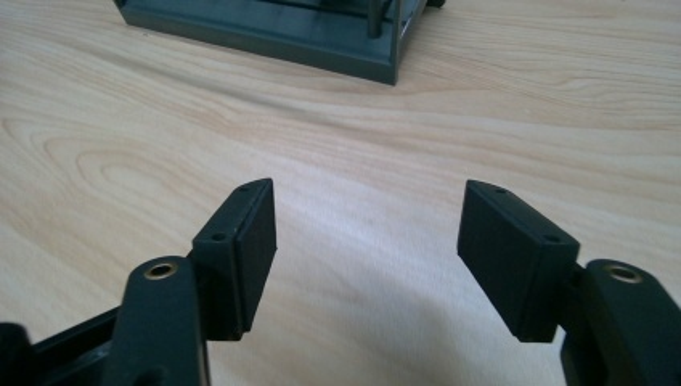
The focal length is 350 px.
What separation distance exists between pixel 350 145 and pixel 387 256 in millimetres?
63

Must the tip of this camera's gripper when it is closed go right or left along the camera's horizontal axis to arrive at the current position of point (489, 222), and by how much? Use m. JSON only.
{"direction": "right", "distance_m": 0.029}

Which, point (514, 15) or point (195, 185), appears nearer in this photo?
point (195, 185)

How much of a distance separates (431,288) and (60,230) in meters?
0.17

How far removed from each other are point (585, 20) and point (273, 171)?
0.22 meters

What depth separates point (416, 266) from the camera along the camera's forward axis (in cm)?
13.5

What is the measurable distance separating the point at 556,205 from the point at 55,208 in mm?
233

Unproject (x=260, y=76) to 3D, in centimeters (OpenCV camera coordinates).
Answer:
(-4.9, -7.3, 21.7)

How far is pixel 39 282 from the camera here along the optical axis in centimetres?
14.8

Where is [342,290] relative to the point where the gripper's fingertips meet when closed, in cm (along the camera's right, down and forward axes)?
(-0.8, 2.9, 2.1)

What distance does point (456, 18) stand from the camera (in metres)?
0.23

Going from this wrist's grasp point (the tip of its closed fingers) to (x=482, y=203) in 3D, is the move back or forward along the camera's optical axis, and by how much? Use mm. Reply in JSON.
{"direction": "back", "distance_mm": 20}

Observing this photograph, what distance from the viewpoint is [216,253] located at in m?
0.07

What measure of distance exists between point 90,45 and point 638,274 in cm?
34.1

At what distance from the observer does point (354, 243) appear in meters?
0.14

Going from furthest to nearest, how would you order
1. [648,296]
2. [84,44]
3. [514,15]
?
[84,44], [514,15], [648,296]

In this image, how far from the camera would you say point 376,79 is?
200 millimetres

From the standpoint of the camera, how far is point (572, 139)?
0.16 metres

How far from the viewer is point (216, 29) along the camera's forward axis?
23.3 cm

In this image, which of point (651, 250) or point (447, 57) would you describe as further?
point (447, 57)

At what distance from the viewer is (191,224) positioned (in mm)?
157

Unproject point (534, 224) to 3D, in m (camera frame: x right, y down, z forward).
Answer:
(0.044, 0.007, 0.078)

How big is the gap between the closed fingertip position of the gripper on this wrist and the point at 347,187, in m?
0.05

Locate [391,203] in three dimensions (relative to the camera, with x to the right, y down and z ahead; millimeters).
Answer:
(23, 4, 153)

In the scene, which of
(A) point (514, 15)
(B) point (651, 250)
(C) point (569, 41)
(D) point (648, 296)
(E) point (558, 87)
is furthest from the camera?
(A) point (514, 15)

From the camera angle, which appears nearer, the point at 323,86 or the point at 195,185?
the point at 195,185

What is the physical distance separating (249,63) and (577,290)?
21.6 cm
